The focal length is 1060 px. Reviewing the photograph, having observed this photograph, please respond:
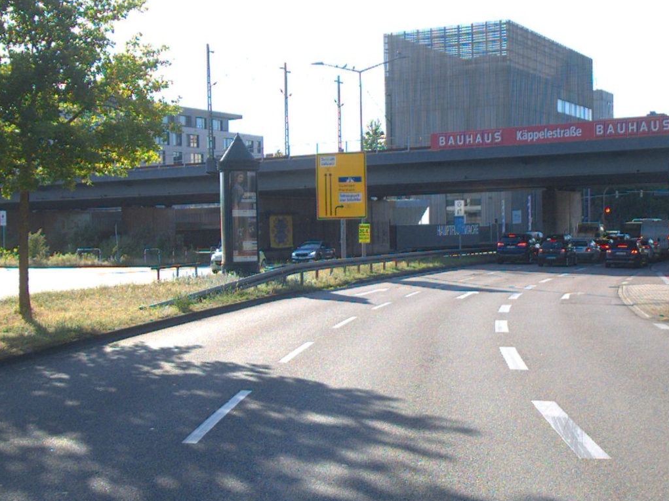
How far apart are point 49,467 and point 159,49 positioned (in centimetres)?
1690

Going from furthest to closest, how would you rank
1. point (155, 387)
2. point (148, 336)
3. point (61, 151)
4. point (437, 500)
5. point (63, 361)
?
point (61, 151), point (148, 336), point (63, 361), point (155, 387), point (437, 500)

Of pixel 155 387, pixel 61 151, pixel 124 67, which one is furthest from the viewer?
pixel 124 67

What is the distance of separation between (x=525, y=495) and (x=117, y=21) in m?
16.5

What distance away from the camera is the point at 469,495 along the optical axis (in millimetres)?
6983

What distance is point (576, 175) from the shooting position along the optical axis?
6377cm

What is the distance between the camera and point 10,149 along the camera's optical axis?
1984cm

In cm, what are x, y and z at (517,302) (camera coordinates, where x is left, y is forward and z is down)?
(-525, 3024, 143)

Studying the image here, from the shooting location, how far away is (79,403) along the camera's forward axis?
35.2 feet

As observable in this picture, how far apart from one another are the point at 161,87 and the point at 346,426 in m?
15.0

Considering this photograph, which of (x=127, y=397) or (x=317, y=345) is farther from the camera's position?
(x=317, y=345)

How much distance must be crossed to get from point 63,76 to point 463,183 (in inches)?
2126

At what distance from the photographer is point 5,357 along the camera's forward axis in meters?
13.6

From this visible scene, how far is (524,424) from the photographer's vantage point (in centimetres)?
986

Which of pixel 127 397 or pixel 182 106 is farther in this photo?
pixel 182 106

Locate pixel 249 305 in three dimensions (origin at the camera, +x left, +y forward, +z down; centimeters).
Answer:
(218, 2731, 136)

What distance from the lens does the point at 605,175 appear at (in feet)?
210

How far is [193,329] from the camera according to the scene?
20343 millimetres

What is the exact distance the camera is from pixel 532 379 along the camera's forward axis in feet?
43.8

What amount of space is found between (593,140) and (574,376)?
163 ft

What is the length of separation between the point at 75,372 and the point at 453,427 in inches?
223

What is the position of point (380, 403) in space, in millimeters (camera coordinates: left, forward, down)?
(-473, 11020, 1522)
